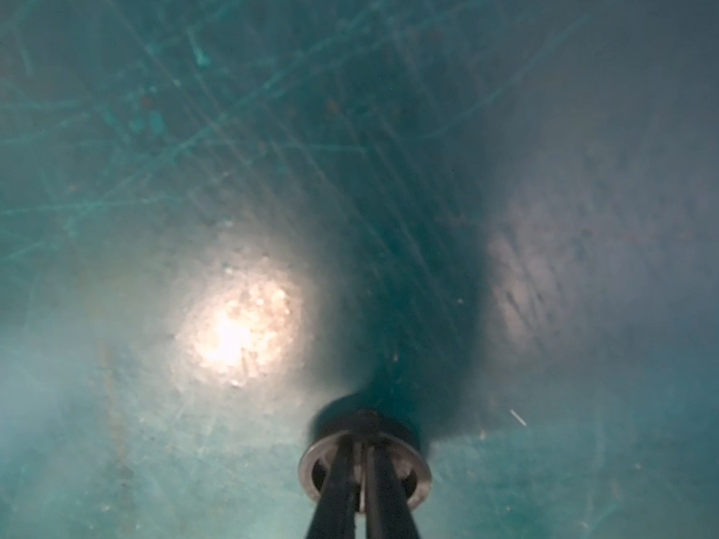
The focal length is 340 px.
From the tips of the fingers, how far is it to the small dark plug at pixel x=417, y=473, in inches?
0.7 inches
